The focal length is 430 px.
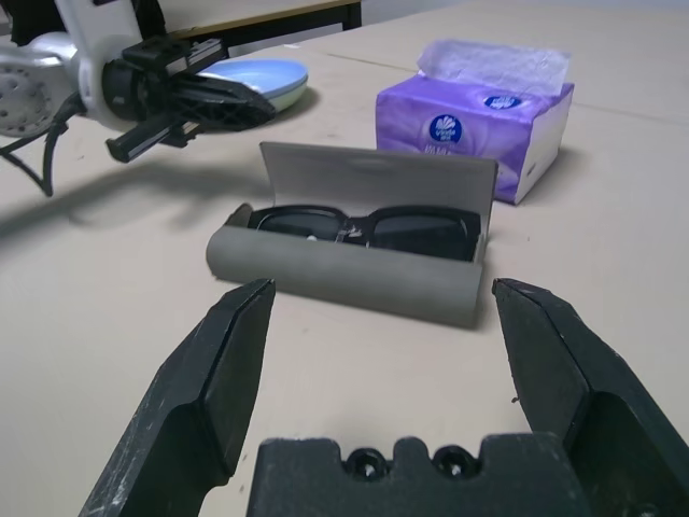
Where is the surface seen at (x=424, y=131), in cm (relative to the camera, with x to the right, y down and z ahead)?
(6.3, -9.4, 31.2)

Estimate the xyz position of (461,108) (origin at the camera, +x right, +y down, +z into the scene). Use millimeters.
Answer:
(83, -103, 287)

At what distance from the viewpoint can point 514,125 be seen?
10.57 inches

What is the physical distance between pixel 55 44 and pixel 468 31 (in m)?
0.756

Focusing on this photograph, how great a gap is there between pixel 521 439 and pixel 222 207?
0.296 m

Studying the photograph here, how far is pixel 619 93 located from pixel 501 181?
0.305m

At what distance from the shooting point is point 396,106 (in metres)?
0.318

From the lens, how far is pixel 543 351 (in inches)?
3.75

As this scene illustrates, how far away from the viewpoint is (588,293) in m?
0.226

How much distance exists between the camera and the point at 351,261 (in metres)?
0.220

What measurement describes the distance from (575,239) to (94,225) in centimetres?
33.6

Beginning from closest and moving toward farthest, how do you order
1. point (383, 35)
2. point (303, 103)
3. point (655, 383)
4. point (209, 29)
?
1. point (655, 383)
2. point (303, 103)
3. point (383, 35)
4. point (209, 29)

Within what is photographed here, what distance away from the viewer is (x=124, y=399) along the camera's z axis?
191 millimetres

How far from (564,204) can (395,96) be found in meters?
0.144

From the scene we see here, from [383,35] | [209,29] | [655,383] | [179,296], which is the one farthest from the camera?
[209,29]

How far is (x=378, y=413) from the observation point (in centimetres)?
17.8

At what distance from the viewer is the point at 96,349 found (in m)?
0.216

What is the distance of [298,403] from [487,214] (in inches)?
6.30

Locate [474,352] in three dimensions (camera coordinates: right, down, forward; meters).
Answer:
(0.064, 0.044, 0.200)

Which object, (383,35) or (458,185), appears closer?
(458,185)

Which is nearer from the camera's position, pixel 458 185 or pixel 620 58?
pixel 458 185

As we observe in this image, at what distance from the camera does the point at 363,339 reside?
0.211 meters
